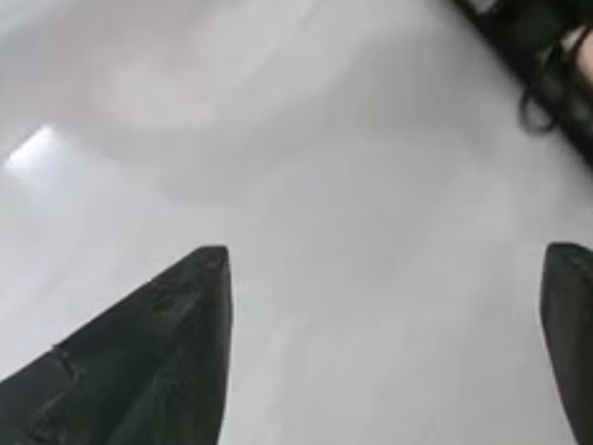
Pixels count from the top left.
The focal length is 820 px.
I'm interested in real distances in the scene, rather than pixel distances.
Find the distance between pixel column 69, row 182 and pixel column 48, row 81. Answer in a sentence. My estimate is 52mm.
camera to pixel column 48, row 81 distance pls
Tell me briefly. Roughly 392mm from the viewpoint.
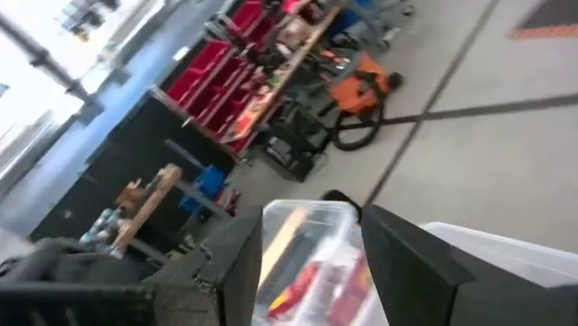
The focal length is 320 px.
Find the distance between pixel column 118, row 79 and pixel column 138, row 224. Answer in a sentence. My estimate is 2546mm.
camera to pixel column 307, row 73 distance pls
Tell me briefly. Roughly 3673mm from the viewpoint.
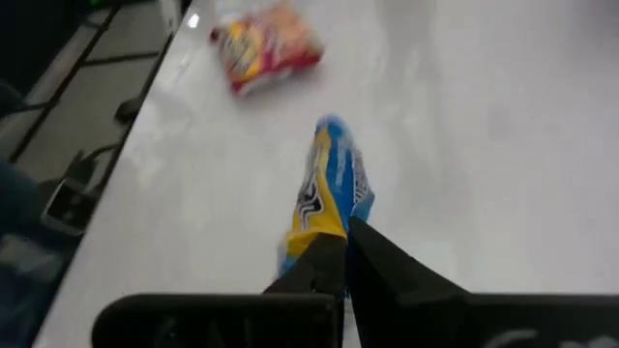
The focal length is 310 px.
Find the distance between pixel column 56, row 187 and pixel column 509, row 112. Answer in a sentence. My estimate is 435mm.
camera to pixel column 56, row 187 distance pls
Tell me briefly. Roughly 292mm from the viewpoint.
